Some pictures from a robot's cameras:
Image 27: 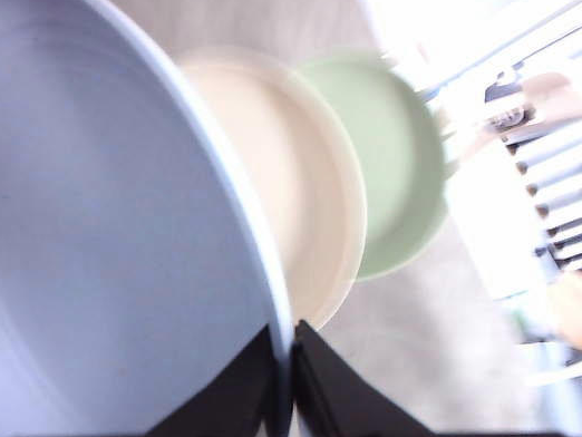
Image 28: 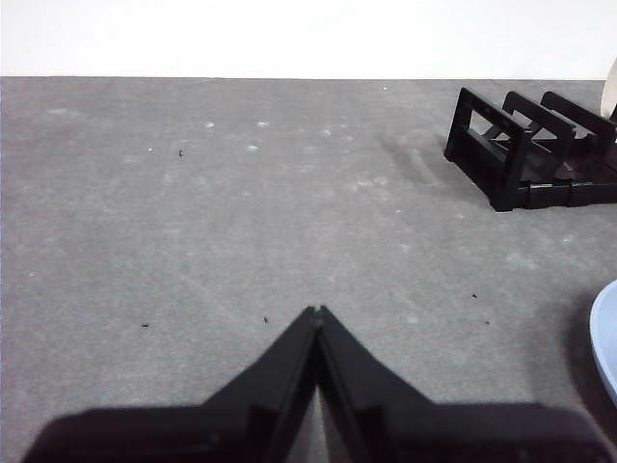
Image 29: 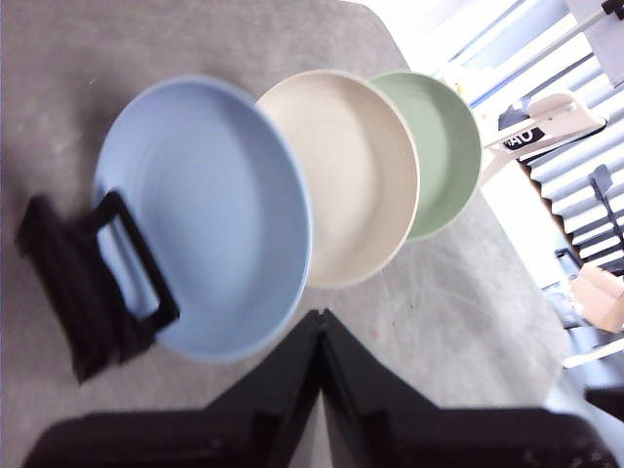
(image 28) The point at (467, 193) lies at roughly 427 mm from the camera.
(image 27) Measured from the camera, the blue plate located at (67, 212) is 172 mm away.
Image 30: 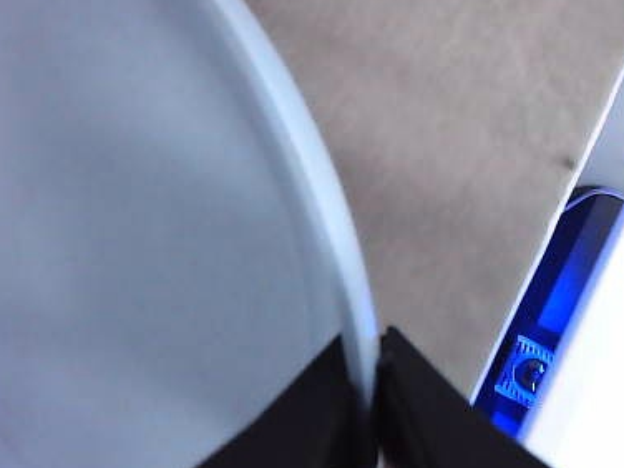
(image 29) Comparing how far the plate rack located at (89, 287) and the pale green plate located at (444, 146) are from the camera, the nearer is the plate rack.
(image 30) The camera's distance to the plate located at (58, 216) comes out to 182 mm.
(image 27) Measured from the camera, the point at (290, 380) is 115 mm away.
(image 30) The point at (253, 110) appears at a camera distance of 130 mm.
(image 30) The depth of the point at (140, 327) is 179 mm.
